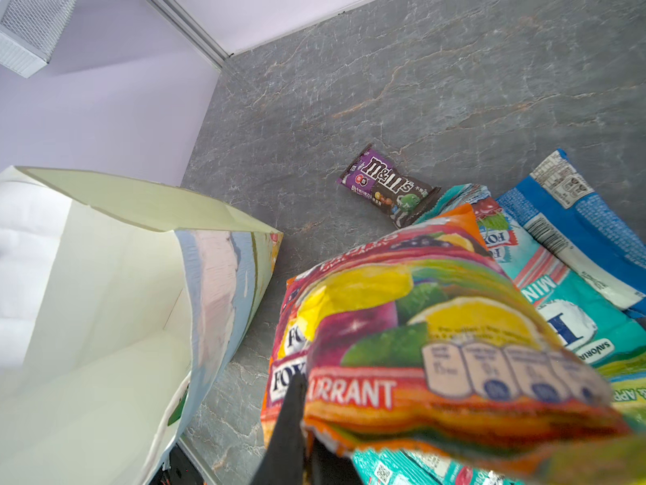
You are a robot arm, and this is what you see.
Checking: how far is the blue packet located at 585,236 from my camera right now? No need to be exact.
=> 9 in or so.
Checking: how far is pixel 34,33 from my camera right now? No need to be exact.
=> 13 in or so.
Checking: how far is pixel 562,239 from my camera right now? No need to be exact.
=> 9 in or so.
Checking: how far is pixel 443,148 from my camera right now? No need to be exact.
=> 13 in or so.
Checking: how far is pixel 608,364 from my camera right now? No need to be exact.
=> 8 in or so.
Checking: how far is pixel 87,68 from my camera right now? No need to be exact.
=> 19 in or so.
